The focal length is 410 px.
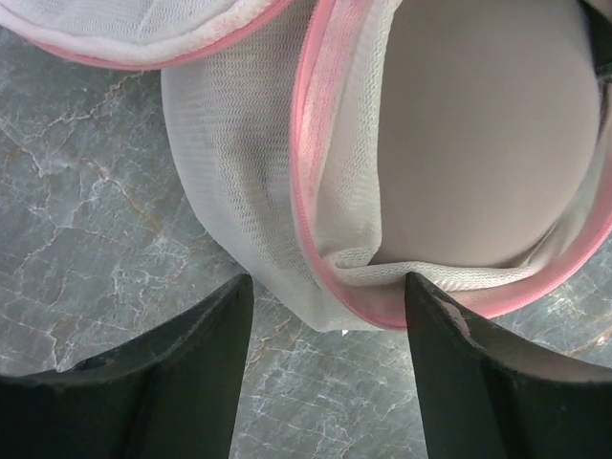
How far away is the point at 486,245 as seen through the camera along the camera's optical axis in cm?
14.2

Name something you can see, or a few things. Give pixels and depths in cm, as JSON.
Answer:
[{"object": "laundry bag", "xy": [237, 172], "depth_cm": 13.1}]

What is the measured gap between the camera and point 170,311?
207 mm

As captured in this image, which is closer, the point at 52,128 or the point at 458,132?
the point at 458,132

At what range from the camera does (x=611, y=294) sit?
0.228 m

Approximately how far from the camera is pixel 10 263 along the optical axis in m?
0.192

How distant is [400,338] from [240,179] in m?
0.141

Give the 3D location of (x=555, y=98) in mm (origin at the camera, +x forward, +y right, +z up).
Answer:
(134, 84, 44)

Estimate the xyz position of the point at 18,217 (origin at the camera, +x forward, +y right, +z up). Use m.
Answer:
(0.185, -0.123, 0.005)

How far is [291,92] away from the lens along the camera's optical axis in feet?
0.398

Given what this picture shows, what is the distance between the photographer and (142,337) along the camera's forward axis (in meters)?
0.092

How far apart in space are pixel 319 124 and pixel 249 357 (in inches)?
5.89

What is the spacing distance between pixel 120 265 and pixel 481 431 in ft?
0.566

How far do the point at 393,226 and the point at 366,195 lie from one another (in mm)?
21

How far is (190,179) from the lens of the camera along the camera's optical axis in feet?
0.476

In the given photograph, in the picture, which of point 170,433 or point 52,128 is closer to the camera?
point 170,433

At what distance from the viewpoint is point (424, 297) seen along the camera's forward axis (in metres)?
0.115

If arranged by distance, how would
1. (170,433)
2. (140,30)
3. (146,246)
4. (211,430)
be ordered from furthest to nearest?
(146,246) → (140,30) → (211,430) → (170,433)
